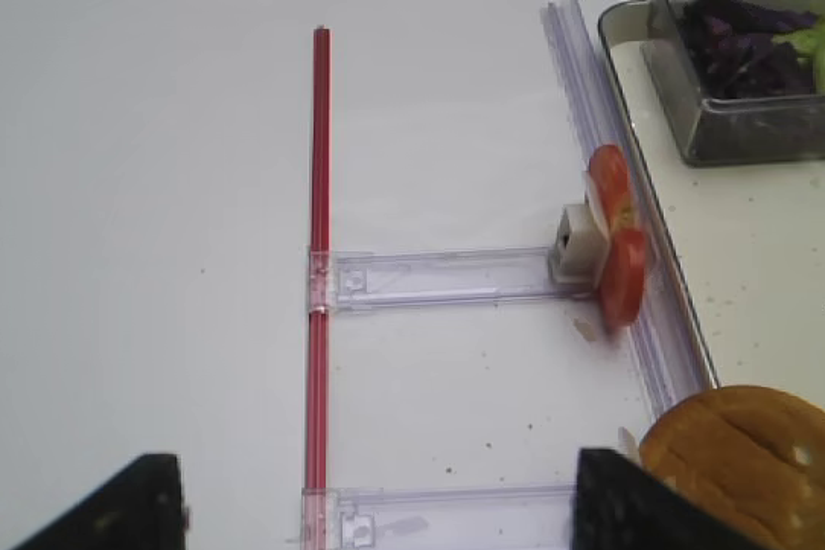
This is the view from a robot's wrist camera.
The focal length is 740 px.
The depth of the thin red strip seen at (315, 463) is 35.2 centimeters.
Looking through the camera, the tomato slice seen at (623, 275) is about 34.4 centimeters away.
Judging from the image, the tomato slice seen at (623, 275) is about 4.8 centimeters long.
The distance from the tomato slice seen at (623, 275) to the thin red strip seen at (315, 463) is 16.8 centimeters.
